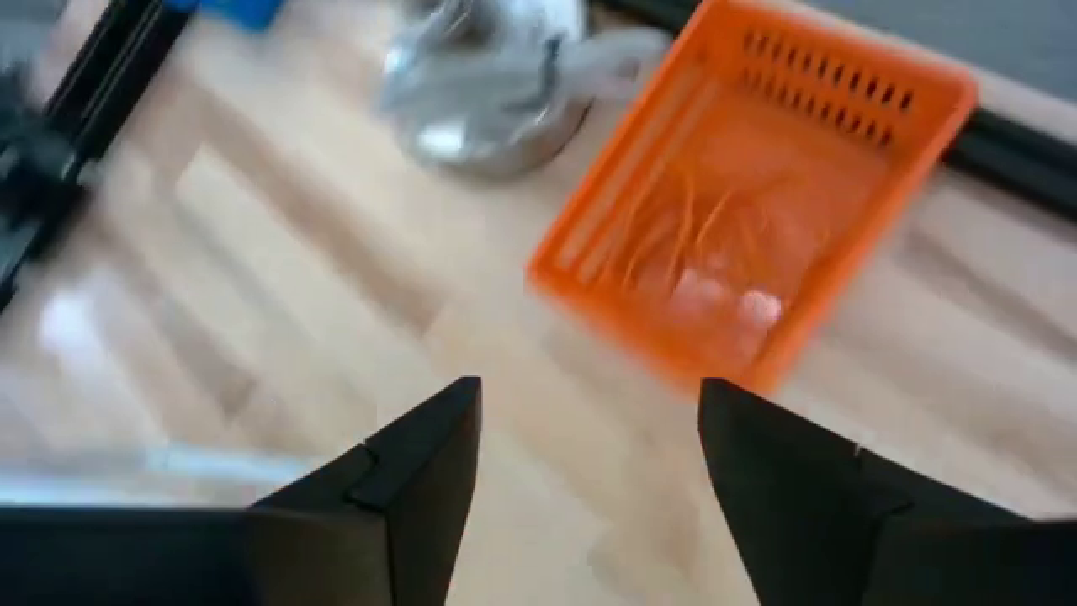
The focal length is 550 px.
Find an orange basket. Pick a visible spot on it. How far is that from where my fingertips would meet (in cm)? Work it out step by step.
Where the fingertips would meet: at (591, 398), depth ≈ 10.9 cm
Orange basket: at (786, 132), depth ≈ 26.7 cm
Forward = object depth − fingertip depth = 26.7 − 10.9 = 15.8 cm
Right of the fingertips ≈ 11.2 cm
Down from the fingertips ≈ -10.4 cm
Straight-line distance = √(forward² + right² + down²) = √(15.8² + 11.2² + (-10.4)²) = 22.0 cm
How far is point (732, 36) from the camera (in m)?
0.246
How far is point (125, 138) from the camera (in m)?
0.473
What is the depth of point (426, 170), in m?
0.348
